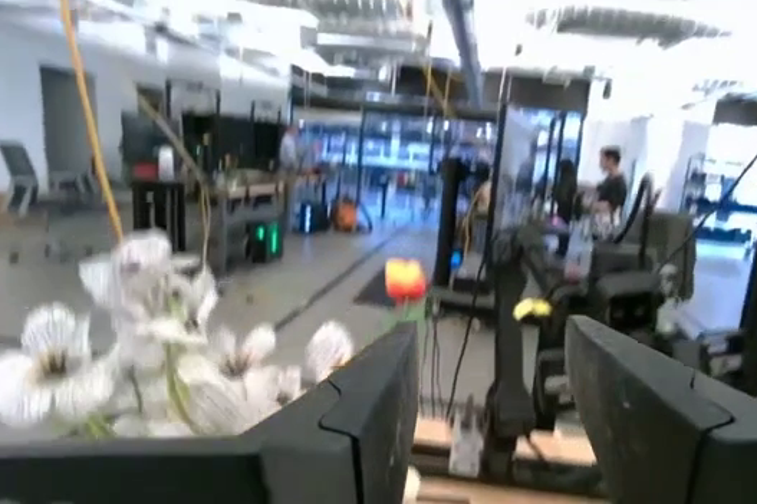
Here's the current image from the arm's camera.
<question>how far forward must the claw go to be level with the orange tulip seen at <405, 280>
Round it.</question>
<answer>34cm</answer>
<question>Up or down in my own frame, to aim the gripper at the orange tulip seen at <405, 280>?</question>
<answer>down</answer>
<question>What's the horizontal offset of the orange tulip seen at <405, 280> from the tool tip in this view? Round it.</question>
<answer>5cm to the left</answer>
